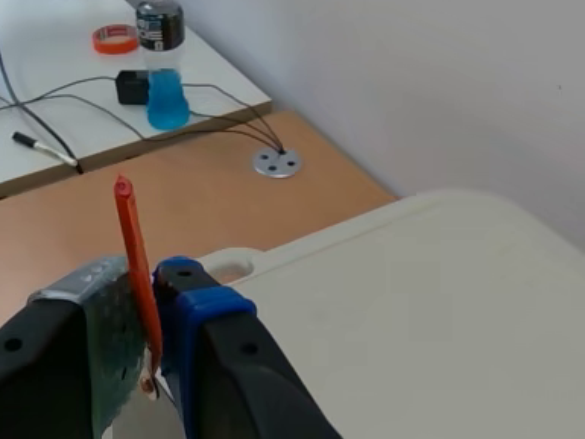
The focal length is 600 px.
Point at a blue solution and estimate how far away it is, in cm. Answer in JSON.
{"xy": [169, 110], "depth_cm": 94.2}
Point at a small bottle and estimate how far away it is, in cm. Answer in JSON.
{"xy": [161, 32], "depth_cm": 83.5}
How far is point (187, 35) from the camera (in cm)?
118.2
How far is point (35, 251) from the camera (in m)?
0.778
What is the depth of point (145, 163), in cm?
90.4
